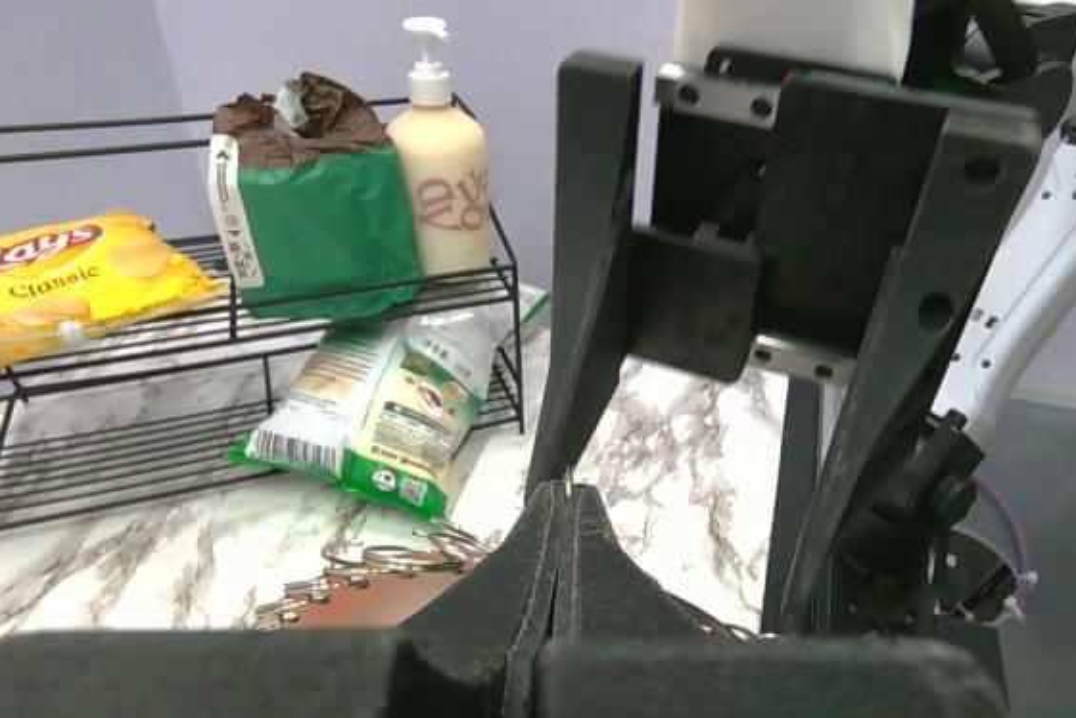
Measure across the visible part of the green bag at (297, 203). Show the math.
Physical size ≈ 13.0 cm
Opposite edges: (218, 223), (404, 178)
Size in pixels = sqrt((404 - 218)^2 + (223 - 178)^2) = 191 px
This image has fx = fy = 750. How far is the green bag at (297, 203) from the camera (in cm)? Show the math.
Depth = focal length * physical size / size in pixels = 750 * 13.0 / 191 = 51.0 cm
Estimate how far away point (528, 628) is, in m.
0.080
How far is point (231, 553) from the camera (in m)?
0.559
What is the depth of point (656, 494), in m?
0.628
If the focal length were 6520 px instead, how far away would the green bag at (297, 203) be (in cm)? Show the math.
Depth = focal length * physical size / size in pixels = 6520 * 13.0 / 191 = 443.8 cm
